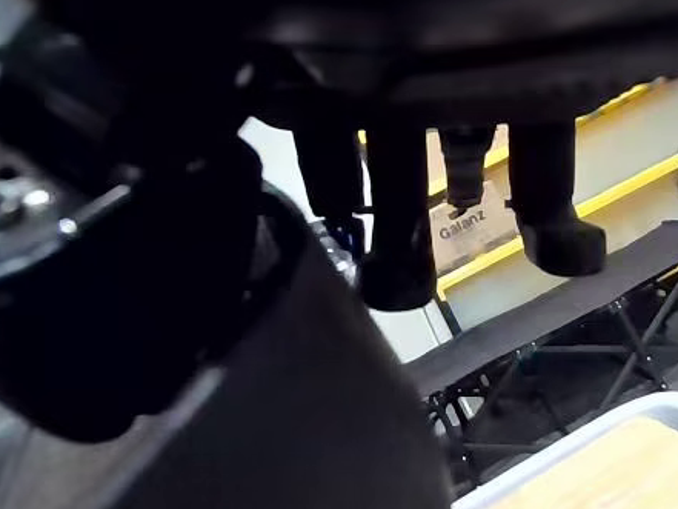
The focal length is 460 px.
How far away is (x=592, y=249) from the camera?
0.337 ft

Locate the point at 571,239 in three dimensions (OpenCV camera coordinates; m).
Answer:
(0.054, -0.003, 0.102)

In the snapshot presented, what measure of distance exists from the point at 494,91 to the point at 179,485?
0.062m

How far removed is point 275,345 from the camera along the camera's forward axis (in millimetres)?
64

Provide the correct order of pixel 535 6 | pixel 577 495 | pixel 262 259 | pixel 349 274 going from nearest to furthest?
pixel 535 6 < pixel 262 259 < pixel 349 274 < pixel 577 495

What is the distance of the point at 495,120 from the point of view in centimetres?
7.1

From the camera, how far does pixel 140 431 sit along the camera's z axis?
5.7 centimetres

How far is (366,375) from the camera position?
0.070 m

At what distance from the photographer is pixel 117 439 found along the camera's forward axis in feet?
0.186

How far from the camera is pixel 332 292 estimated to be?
69mm

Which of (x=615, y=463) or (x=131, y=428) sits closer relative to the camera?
(x=131, y=428)

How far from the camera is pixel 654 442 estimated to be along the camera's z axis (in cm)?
29.3

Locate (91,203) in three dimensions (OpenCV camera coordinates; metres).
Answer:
(-0.025, -0.005, 0.051)

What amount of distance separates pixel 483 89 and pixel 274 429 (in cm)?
5.3

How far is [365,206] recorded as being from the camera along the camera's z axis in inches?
4.05

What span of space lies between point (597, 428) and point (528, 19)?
37.8 cm

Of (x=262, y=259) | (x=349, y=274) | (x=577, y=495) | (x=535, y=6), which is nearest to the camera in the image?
(x=535, y=6)

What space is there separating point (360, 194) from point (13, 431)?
0.227 ft

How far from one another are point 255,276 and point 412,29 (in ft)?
0.121

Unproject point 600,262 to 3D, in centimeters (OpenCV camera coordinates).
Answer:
(6.2, 0.2, 10.4)

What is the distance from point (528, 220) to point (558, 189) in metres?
0.010

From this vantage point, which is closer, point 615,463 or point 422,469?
point 422,469

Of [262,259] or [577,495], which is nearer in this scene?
[262,259]
